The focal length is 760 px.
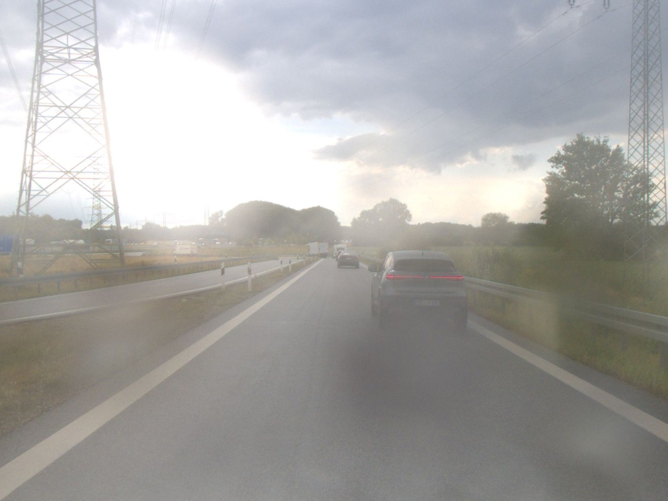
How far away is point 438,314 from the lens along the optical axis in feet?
46.2

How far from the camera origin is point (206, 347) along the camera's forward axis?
39.2ft

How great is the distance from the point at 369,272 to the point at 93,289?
2392 cm

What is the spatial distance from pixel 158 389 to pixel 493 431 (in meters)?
3.69

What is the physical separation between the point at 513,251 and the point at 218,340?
1854 cm

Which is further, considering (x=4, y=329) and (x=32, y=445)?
(x=4, y=329)

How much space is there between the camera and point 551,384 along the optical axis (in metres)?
9.03

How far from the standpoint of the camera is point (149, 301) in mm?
22567

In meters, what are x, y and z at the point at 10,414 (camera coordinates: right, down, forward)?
(-3.05, 1.47, 7.20)

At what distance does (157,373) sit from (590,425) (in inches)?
203

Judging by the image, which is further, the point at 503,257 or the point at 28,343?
the point at 503,257

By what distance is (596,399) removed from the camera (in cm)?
816

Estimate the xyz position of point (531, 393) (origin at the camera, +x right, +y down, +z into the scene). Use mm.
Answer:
(2170, 1502, 8389)

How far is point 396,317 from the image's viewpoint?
1409 cm

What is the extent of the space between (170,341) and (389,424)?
275 inches

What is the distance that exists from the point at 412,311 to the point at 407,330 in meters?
0.35

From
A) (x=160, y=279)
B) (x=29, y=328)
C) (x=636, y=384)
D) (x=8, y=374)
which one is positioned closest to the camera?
(x=636, y=384)

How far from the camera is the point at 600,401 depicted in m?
7.99

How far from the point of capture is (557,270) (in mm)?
26847

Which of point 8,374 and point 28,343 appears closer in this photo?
point 8,374

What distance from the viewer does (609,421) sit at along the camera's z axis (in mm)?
6958

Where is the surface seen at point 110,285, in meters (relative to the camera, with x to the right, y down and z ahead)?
(-11.05, 1.66, 37.69)

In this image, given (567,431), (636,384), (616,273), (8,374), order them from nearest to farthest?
(567,431), (636,384), (8,374), (616,273)
